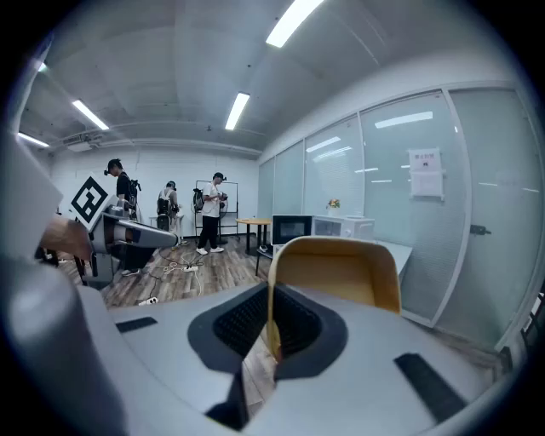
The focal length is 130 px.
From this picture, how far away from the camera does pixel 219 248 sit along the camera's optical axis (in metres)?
2.76

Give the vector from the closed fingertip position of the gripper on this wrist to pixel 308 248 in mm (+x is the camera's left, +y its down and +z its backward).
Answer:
(-47, -18, -36)

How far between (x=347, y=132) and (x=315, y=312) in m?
2.13

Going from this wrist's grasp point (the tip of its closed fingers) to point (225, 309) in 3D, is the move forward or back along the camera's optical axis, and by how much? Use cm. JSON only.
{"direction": "back", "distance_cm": 4.3}

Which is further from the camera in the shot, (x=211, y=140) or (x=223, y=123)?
(x=211, y=140)

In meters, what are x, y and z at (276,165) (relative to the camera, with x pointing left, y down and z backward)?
(-0.067, -1.324, -3.095)

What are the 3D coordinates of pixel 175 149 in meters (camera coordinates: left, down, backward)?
(2.728, -1.915, -2.807)

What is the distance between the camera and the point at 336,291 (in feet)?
0.48

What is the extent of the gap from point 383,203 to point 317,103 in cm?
212.0

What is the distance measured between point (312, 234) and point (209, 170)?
138.15 inches

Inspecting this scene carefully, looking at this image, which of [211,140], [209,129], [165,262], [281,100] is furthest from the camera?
[211,140]

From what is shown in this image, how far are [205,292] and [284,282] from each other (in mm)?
1677

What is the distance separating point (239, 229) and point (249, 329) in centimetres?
398.9

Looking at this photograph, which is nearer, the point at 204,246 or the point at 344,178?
the point at 344,178

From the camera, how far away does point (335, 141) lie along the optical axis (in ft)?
5.34

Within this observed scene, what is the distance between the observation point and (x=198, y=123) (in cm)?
244.6

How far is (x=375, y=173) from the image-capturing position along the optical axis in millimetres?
1186

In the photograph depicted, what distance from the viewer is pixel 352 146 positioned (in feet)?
4.65

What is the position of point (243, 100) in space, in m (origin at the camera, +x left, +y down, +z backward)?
(0.512, -2.022, -1.723)

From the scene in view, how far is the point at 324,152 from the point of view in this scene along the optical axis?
1.82 m

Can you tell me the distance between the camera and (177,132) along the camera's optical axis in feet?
8.43

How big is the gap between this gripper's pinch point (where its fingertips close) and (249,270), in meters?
2.10

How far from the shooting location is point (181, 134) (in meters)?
2.64

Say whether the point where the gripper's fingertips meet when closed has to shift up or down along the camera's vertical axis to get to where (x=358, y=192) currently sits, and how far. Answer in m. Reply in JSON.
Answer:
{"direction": "up", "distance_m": 0.363}

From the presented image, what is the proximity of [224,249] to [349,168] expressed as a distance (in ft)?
9.55

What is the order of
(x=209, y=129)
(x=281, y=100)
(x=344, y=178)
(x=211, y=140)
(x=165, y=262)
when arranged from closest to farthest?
(x=344, y=178) < (x=165, y=262) < (x=281, y=100) < (x=209, y=129) < (x=211, y=140)

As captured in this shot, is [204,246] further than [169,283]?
Yes
